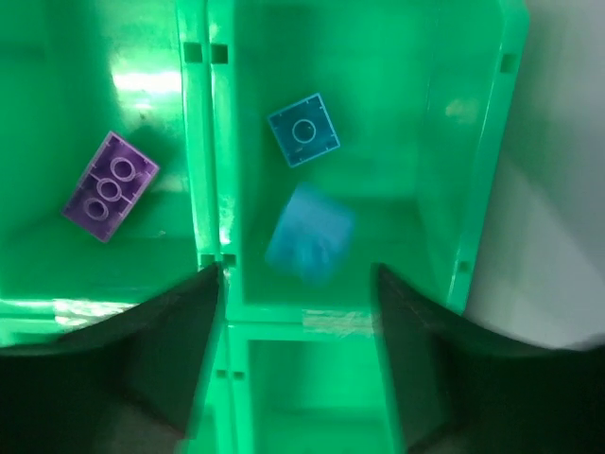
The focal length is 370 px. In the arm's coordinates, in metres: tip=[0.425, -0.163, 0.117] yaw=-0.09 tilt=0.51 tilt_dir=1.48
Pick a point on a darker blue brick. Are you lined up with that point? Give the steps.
Darker blue brick: at (302, 130)
Spot straight below the gripper: (301, 225)
Offset right in the image ≈ 0.001 m
Offset up in the image ≈ 0.045 m
Image right, in the arm's axes = (cos(yaw), sin(yaw)) = (cos(-0.09), sin(-0.09)) = (0.996, -0.090)
Image up, in the arm's axes = (-sin(yaw), cos(yaw)) = (0.090, 0.996)
Move = offset right × image right + offset up × image up = 0.001 × (0.996, -0.090) + 0.045 × (0.090, 0.996) = (0.005, 0.045) m
Goal = tip + move = (0.425, -0.163) + (0.005, 0.045) = (0.430, -0.118) m
Distance to move = √(0.005² + 0.045²) = 0.045 m
Lined up (within 0.02 m)? 0.045 ≥ 0.02, so no
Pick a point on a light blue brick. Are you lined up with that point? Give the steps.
Light blue brick: at (310, 235)
Spot straight below the gripper: (301, 225)
Offset right in the image ≈ 0.006 m
Offset up in the image ≈ -0.006 m
Image right, in the arm's axes = (cos(yaw), sin(yaw)) = (cos(-0.09), sin(-0.09)) = (0.996, -0.090)
Image up, in the arm's axes = (-sin(yaw), cos(yaw)) = (0.090, 0.996)
Move = offset right × image right + offset up × image up = 0.006 × (0.996, -0.090) + (-0.006) × (0.090, 0.996) = (0.005, -0.007) m
Goal = tip + move = (0.425, -0.163) + (0.005, -0.007) = (0.430, -0.170) m
Distance to move = √(0.005² + (-0.007)²) = 0.009 m
Lined up (within 0.02 m)? 0.009 < 0.02, so yes
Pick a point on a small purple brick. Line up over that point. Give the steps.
Small purple brick: at (111, 185)
Spot straight below the gripper: (301, 225)
Offset right in the image ≈ -0.114 m
Offset up in the image ≈ 0.014 m
Image right, in the arm's axes = (cos(yaw), sin(yaw)) = (cos(-0.09), sin(-0.09)) = (0.996, -0.090)
Image up, in the arm's axes = (-sin(yaw), cos(yaw)) = (0.090, 0.996)
Move = offset right × image right + offset up × image up = -0.114 × (0.996, -0.090) + 0.014 × (0.090, 0.996) = (-0.112, 0.024) m
Goal = tip + move = (0.425, -0.163) + (-0.112, 0.024) = (0.313, -0.139) m
Distance to move = √((-0.112)² + 0.024²) = 0.115 m
Lined up to begin with (within 0.02 m)? 0.115 ≥ 0.02, so no
